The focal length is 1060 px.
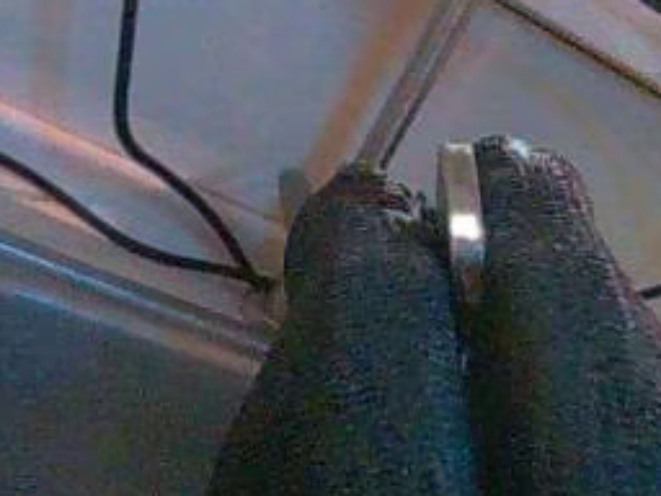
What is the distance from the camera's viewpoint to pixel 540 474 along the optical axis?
6.4cm

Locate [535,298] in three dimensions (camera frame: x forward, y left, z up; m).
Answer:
(0.074, -0.015, -0.004)

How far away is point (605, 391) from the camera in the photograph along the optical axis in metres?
0.066

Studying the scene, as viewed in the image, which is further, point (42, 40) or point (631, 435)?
point (42, 40)

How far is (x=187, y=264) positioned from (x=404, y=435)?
0.463m

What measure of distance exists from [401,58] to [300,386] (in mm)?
476

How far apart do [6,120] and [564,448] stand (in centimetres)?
45.7

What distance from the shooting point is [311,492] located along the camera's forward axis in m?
0.062

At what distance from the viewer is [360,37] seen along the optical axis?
0.520 metres

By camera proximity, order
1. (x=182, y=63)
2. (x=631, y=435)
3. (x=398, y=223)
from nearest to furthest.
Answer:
(x=631, y=435)
(x=398, y=223)
(x=182, y=63)

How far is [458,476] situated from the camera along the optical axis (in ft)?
0.211

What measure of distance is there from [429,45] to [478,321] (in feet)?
1.368

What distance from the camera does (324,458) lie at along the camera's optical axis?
0.209 feet

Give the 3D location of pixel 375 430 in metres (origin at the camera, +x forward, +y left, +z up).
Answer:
(0.065, -0.003, -0.011)

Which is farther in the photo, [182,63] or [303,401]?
[182,63]

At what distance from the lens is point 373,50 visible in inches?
20.70

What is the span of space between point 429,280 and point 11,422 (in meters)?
0.391

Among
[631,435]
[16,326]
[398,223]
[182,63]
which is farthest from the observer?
[182,63]

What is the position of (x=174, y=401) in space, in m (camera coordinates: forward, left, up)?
(0.465, 0.069, -0.067)

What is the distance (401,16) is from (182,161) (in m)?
0.134

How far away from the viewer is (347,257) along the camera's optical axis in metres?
0.081

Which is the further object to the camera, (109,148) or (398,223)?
(109,148)

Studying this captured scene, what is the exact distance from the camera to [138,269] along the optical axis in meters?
0.498
